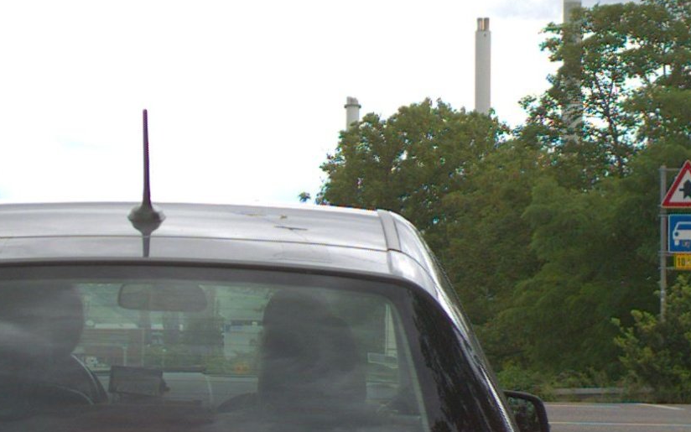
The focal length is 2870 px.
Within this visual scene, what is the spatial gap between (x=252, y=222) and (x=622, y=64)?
67273 mm

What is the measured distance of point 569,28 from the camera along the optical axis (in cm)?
7652

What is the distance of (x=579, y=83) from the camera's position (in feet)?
244

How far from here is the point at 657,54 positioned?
239 feet

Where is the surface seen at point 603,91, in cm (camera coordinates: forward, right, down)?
(7533, 674, -322)

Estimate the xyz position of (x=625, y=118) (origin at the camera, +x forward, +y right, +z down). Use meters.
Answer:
(75.07, 7.28, -2.52)

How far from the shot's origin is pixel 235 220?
18.5 ft

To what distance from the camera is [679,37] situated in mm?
76849

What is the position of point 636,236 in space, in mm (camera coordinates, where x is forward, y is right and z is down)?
(61014, 6181, 420)

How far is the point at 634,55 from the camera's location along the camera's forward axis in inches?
2874

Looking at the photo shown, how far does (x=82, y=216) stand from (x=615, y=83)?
68.2m

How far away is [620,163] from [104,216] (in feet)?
223

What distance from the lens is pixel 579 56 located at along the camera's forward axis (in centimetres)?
7351

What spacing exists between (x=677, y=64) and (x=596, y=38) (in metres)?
2.96

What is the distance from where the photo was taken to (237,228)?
5.50 meters

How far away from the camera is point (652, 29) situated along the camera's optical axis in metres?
73.5

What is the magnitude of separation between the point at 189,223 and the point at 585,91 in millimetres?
70118
